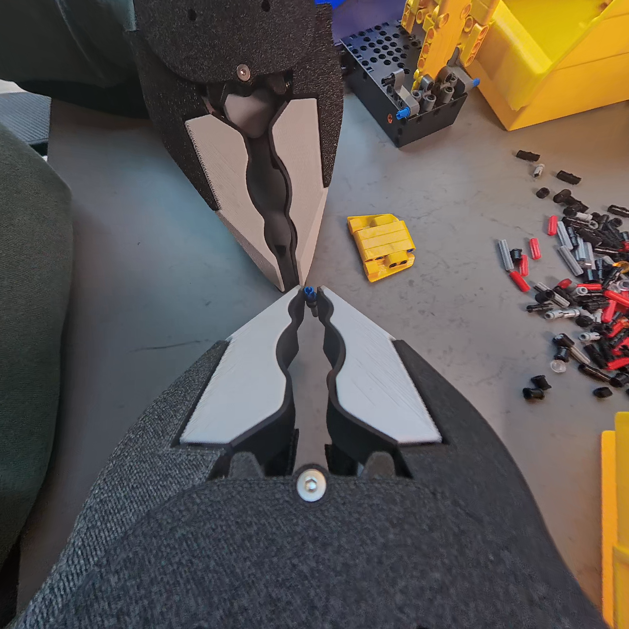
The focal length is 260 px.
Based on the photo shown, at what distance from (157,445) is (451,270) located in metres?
0.197

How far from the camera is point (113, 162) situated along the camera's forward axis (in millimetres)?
216

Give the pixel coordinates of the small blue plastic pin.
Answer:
(308, 292)

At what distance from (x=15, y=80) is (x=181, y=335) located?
26.8 cm

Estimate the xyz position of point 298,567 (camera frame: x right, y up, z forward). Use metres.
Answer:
(-0.003, -0.040, 0.042)

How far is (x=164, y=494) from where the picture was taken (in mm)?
53

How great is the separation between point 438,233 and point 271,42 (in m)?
0.152

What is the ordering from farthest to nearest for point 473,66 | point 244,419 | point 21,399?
point 473,66 → point 21,399 → point 244,419

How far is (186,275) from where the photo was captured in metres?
0.189

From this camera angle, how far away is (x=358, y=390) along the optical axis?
7.6cm

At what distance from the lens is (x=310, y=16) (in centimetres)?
11.2

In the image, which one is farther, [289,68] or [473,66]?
[473,66]

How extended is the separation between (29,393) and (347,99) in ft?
1.036

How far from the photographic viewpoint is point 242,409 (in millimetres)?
71

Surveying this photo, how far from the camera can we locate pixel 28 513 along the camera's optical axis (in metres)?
0.139

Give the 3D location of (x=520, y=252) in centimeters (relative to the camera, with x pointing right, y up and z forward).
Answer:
(14.7, 4.4, 18.8)

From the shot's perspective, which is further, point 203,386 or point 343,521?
point 203,386

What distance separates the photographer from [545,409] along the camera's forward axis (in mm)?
164
